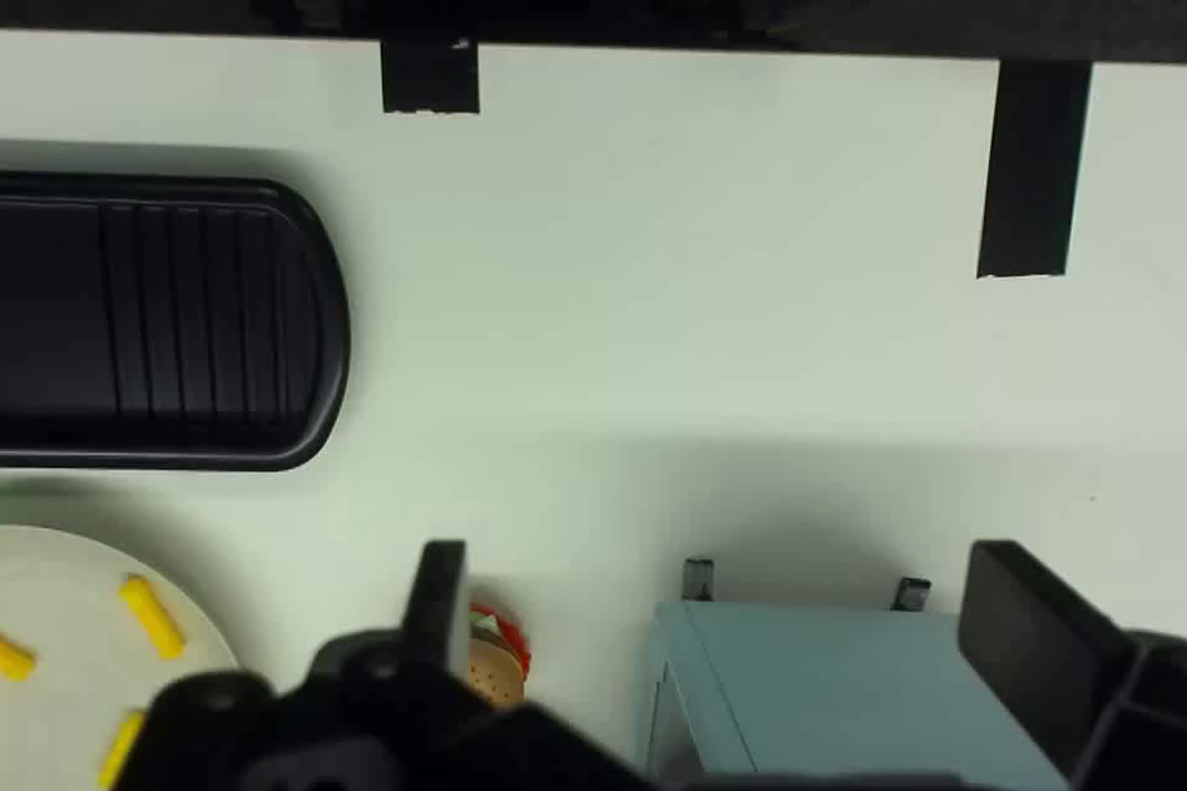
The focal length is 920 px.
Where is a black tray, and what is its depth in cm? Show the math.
Location: (26, 315)
Edges: (90, 466), (94, 174)
Span in pixels = √((94 − 90)² + (466 − 174)²) = 292 px
True span ≈ 15.3 cm
Depth = focal length × true span / span in pixels = 920 × 15.3 / 292 = 48.2 cm
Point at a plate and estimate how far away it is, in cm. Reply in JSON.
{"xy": [59, 583], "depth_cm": 54.1}
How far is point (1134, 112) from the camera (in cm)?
48.8
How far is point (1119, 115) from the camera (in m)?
0.49
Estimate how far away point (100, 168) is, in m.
0.48
